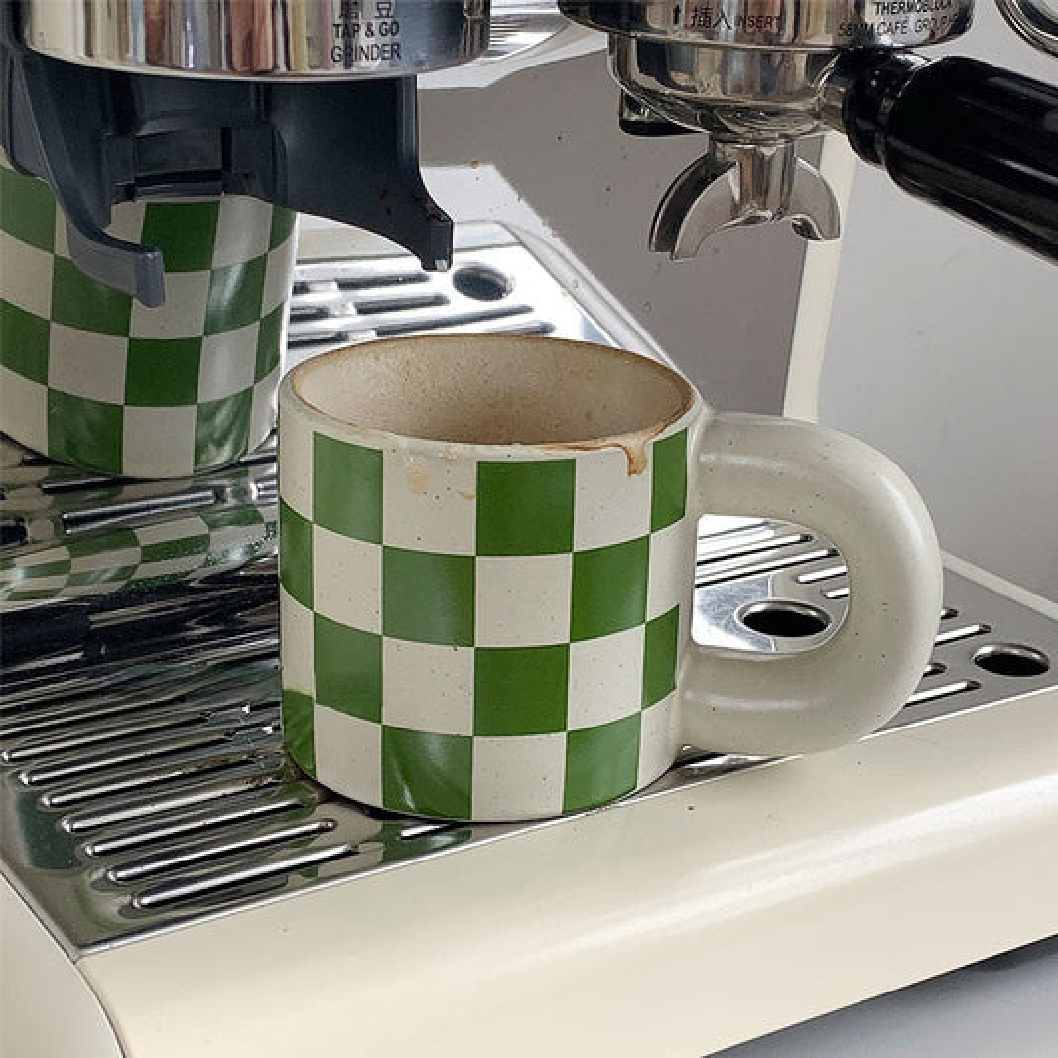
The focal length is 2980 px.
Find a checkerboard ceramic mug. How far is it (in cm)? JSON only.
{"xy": [560, 574], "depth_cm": 57.3}
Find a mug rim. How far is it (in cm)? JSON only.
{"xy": [495, 449], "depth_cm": 56.3}
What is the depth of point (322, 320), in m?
0.738
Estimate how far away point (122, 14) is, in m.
0.536
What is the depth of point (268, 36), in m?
0.540
